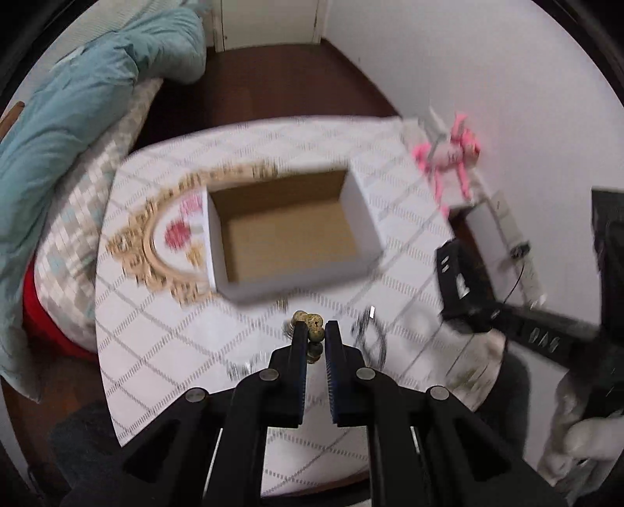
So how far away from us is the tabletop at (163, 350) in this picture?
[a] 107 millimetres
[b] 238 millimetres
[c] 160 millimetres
[b] 238 millimetres
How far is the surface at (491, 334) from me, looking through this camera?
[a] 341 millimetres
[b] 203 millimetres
[a] 341 millimetres
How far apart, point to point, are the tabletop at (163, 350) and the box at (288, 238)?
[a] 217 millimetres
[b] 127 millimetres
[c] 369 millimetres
[a] 217 millimetres
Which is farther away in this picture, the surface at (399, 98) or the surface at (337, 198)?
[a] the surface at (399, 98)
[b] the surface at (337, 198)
[a] the surface at (399, 98)
